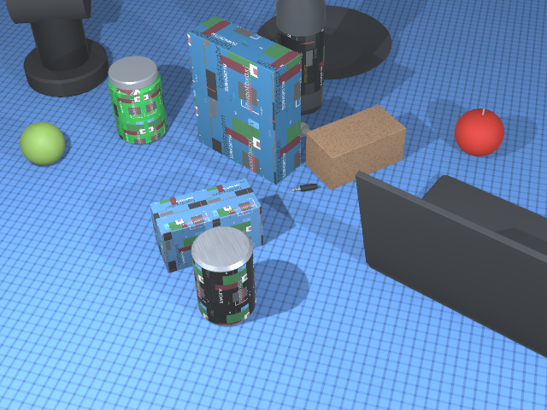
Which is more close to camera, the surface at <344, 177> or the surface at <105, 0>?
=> The surface at <344, 177> is closer.
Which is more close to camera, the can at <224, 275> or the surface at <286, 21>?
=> The can at <224, 275> is closer.
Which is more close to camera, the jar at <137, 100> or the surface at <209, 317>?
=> The surface at <209, 317> is closer.
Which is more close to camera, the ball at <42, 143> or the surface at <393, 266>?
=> The surface at <393, 266> is closer.
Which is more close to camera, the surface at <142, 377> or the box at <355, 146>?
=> The surface at <142, 377> is closer.
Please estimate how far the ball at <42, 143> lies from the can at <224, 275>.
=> About 422 mm apart.
